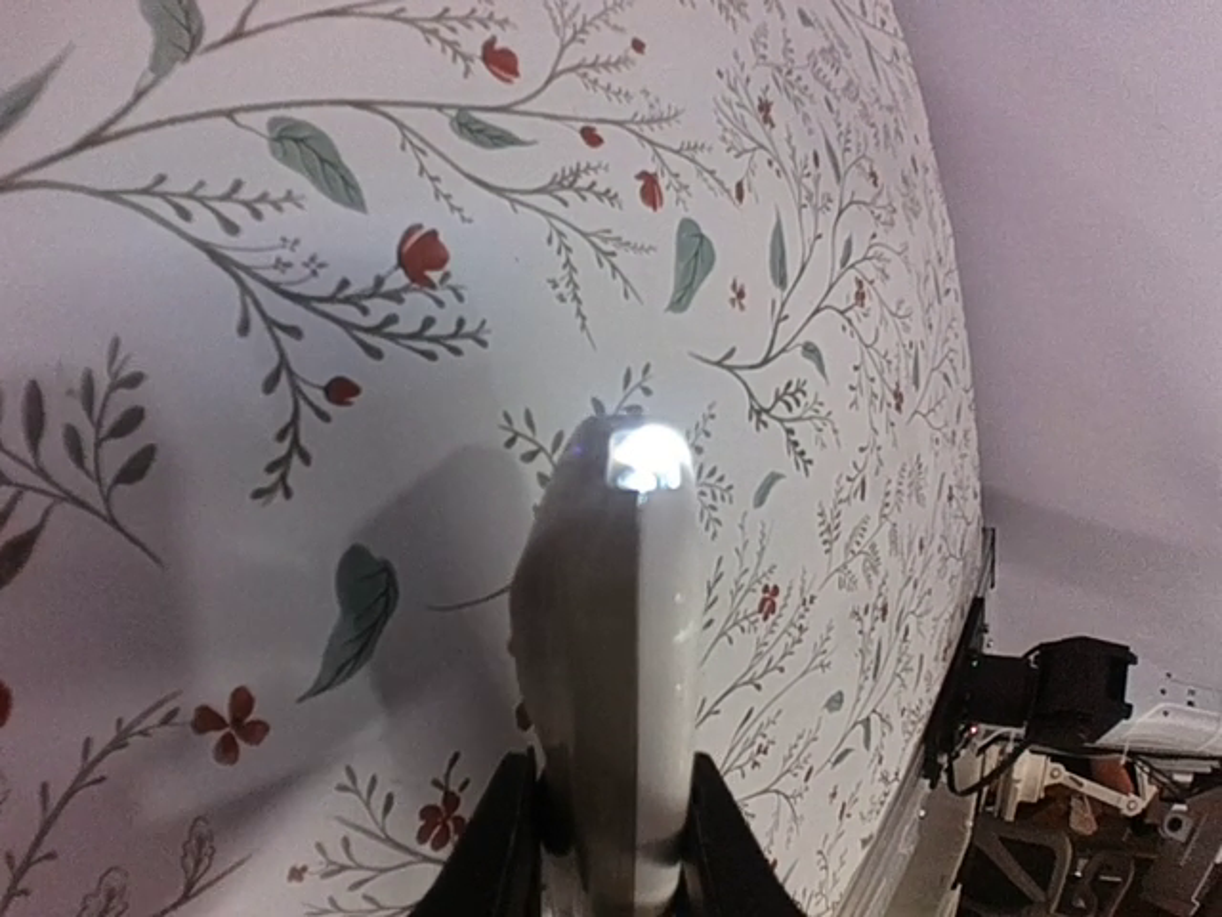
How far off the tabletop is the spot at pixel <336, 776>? 0.0 cm
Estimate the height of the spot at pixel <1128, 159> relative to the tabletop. 18.2 cm
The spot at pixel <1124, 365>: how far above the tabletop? 15.2 cm
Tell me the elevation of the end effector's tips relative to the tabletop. 3.9 cm
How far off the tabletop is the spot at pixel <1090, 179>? 14.0 cm
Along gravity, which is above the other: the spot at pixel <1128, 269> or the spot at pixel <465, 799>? the spot at pixel <1128, 269>
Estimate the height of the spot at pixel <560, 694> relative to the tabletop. 5.4 cm
